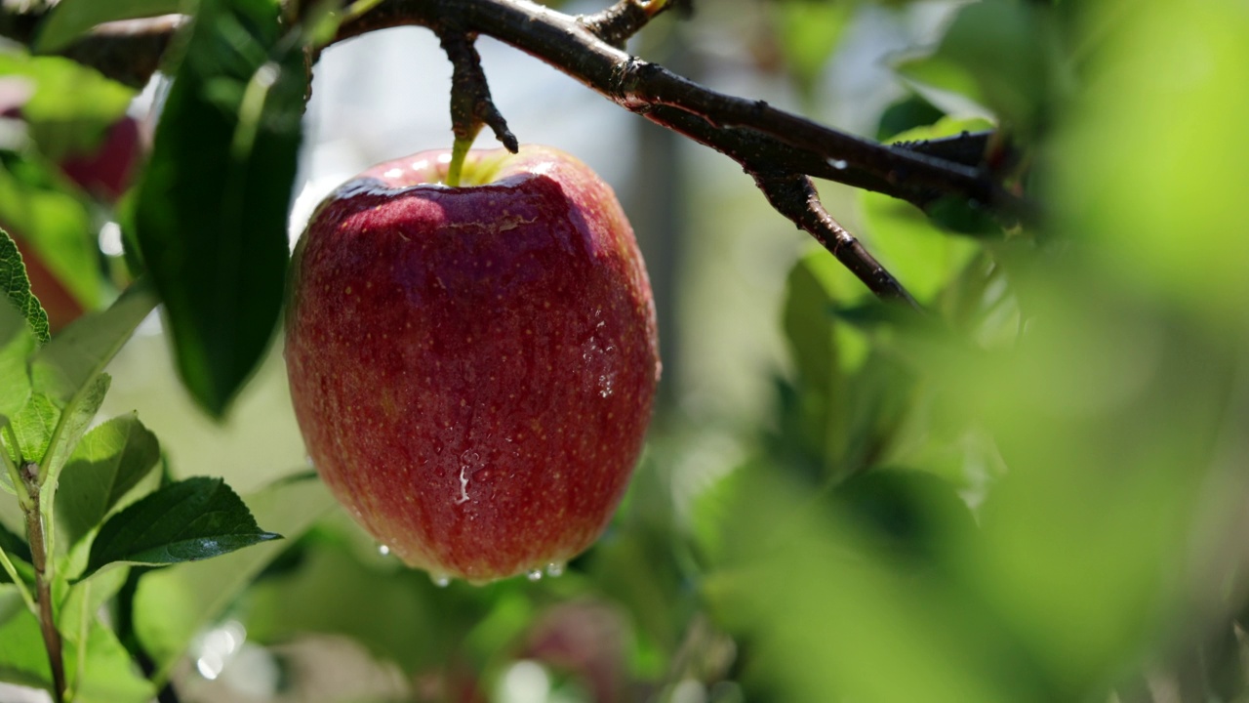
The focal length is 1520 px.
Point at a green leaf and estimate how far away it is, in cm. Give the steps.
Location: (177, 527)
Opposite edges: (92, 544), (249, 512)
Size in the image = √((249 − 92)² + (544 − 512)²) = 160 px
True size ≈ 3.1 cm
Depth = focal length × true size / size in the image = 1520 × 3.1 / 160 = 29.4 cm
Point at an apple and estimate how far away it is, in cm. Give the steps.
Location: (472, 359)
Opposite edges: (446, 152), (495, 577)
Size in the image = √((495 − 446)² + (577 − 152)²) = 428 px
True size ≈ 9.0 cm
Depth = focal length × true size / size in the image = 1520 × 9.0 / 428 = 32.0 cm
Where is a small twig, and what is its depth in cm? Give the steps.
Location: (828, 231)
Opposite edges: (753, 173), (917, 310)
Size in the image = √((917 − 753)² + (310 − 173)²) = 214 px
True size ≈ 4.0 cm
Depth = focal length × true size / size in the image = 1520 × 4.0 / 214 = 28.4 cm
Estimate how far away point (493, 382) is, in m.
0.315
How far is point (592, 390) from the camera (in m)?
0.326
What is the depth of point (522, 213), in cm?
32.1
